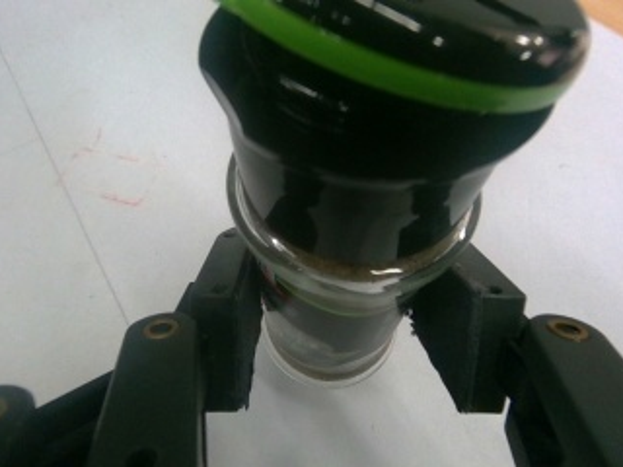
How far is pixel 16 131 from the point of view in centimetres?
20.0

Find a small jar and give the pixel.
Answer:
(365, 195)

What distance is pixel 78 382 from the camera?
0.143 meters

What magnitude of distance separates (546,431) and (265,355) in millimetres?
99

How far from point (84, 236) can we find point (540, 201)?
7.61 inches

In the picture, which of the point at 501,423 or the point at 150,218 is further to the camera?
the point at 150,218

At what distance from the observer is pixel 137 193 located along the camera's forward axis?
0.183 metres

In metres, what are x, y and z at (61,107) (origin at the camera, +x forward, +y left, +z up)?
(0.208, 0.126, 0.063)

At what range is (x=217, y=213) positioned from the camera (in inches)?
7.05

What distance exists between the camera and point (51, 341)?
150 mm

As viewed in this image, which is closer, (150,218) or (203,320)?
(203,320)

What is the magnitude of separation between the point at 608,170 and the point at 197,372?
206 millimetres

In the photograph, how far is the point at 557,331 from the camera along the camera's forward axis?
0.069m

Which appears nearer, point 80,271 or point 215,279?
point 215,279

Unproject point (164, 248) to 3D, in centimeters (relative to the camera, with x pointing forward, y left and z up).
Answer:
(17.0, 6.0, -0.6)

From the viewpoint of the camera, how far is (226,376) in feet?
0.245

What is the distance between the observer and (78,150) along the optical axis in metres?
0.194

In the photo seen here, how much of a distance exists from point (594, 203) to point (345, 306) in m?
0.163
